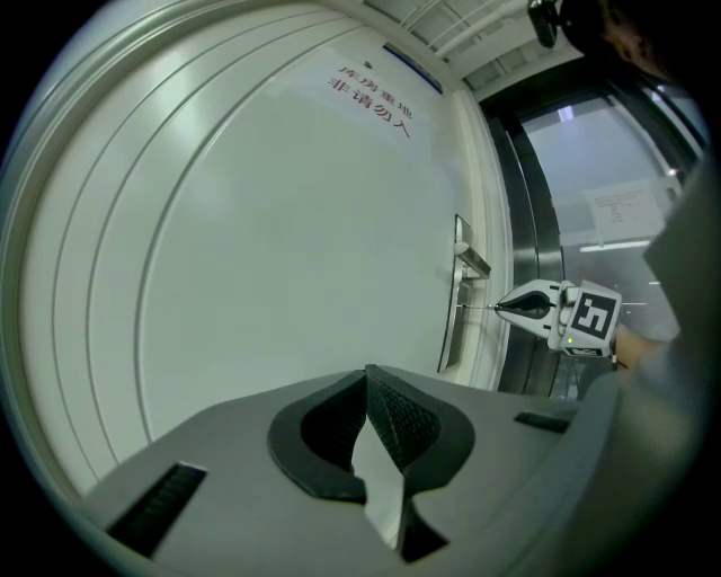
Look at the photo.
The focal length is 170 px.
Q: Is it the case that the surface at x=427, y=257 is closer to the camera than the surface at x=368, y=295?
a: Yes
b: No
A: b: No
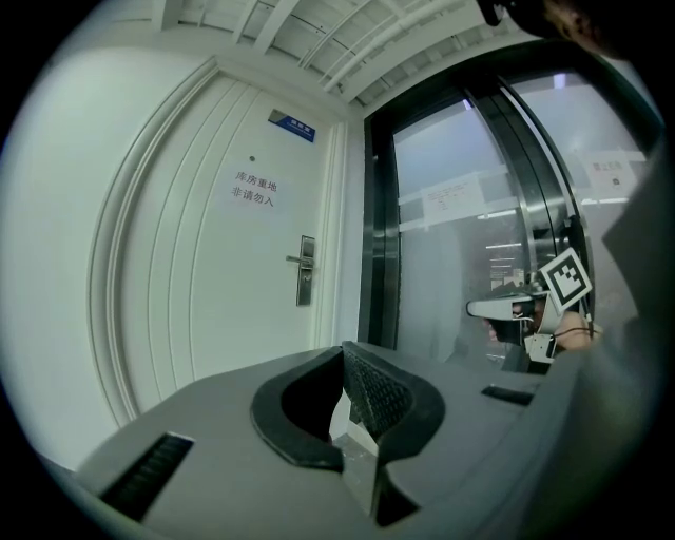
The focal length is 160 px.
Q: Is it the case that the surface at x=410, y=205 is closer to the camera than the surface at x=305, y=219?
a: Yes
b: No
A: b: No
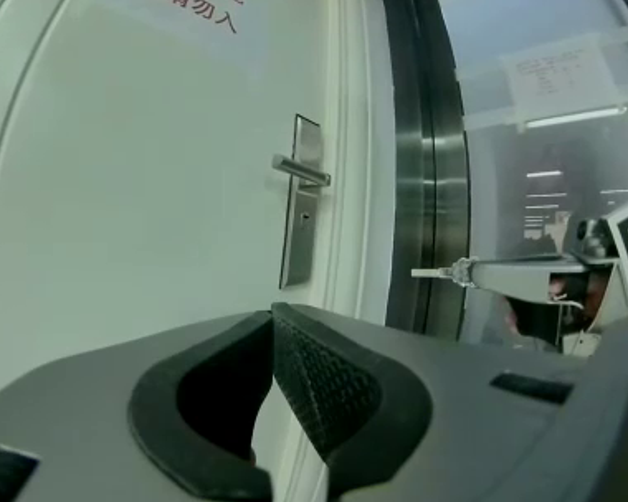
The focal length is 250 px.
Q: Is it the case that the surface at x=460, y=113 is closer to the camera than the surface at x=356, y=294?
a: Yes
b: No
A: b: No
